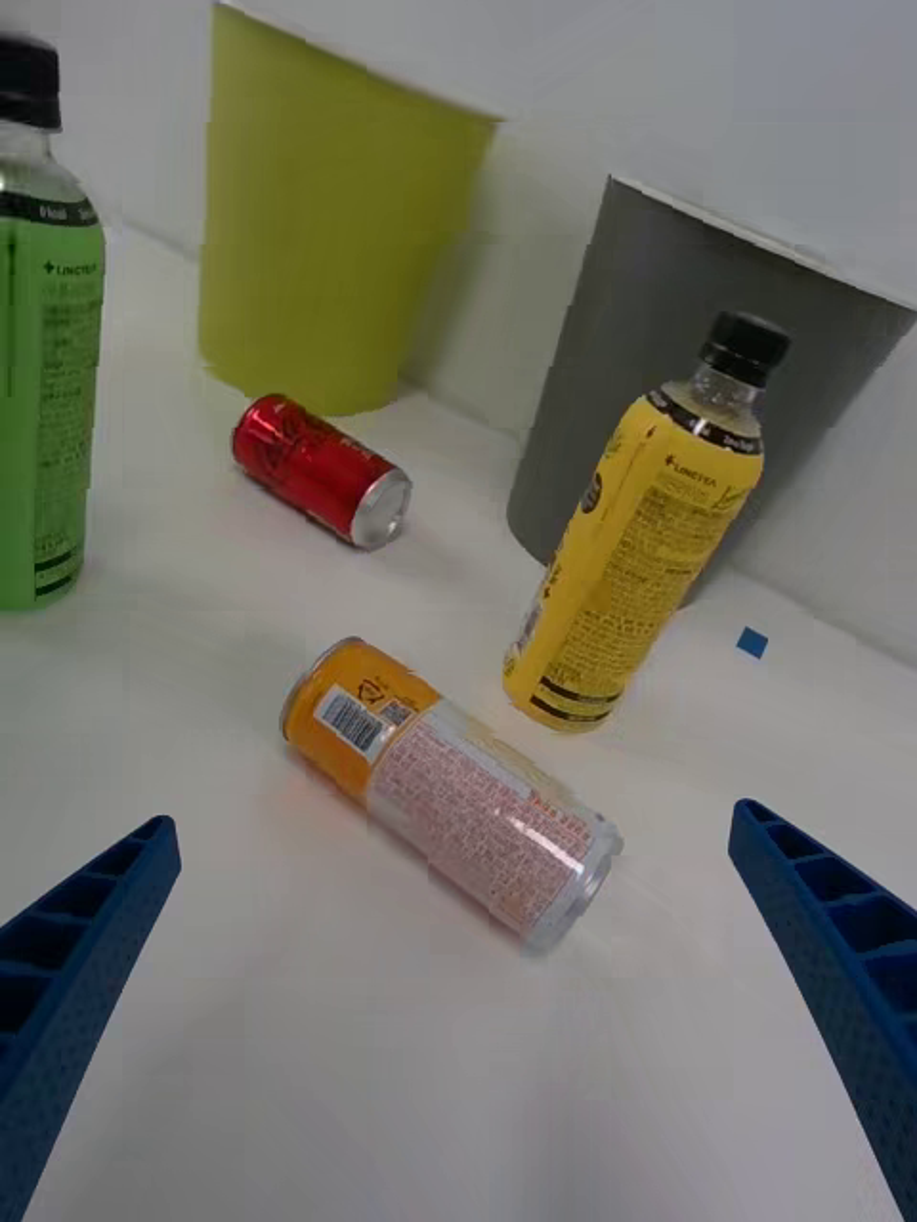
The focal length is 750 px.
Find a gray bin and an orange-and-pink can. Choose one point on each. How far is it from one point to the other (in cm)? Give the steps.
Gray bin: at (648, 363), depth ≈ 41.6 cm
Orange-and-pink can: at (453, 791), depth ≈ 26.6 cm
Offset across the image ≈ 22.9 cm
Depth offset = 41.6 - 26.6 = 15.0 cm
Straight-line distance = sqrt(offset across the image^2 + depth offset^2) = sqrt(22.9^2 + 15.0^2) = 27.4 cm
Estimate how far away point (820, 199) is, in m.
0.500
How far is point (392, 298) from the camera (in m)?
0.549
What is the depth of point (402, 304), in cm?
56.2
